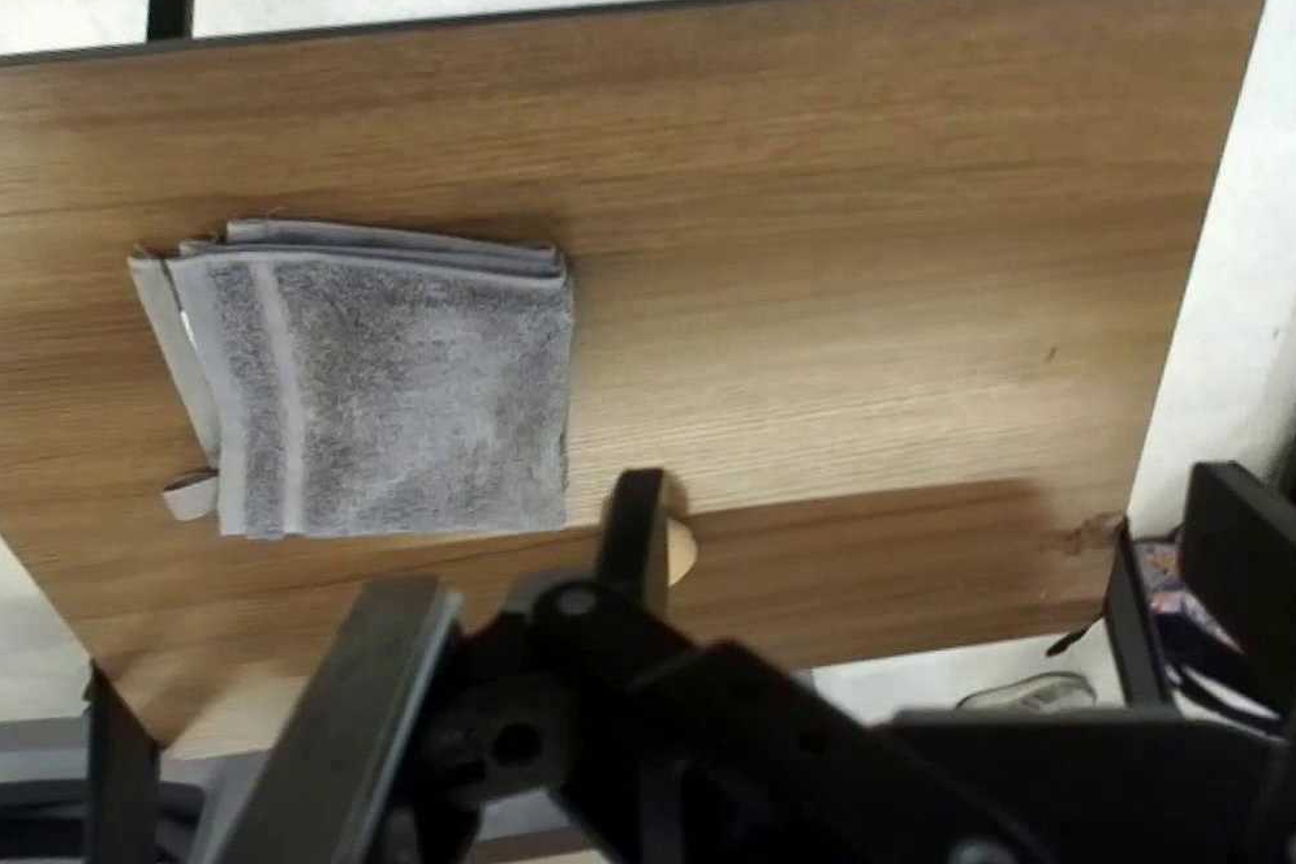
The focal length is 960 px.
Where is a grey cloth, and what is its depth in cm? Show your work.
Pixel: (383, 338)
Opposite edges: (208, 379), (569, 373)
Apparent size = √((569 − 208)² + (379 − 373)²) = 361 px
Physical size ≈ 15.9 cm
Distance = focal length × physical size / apparent size = 960 × 15.9 / 361 = 42.3 cm
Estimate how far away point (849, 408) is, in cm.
50.6
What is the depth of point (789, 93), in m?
0.398
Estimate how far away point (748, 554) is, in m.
0.567
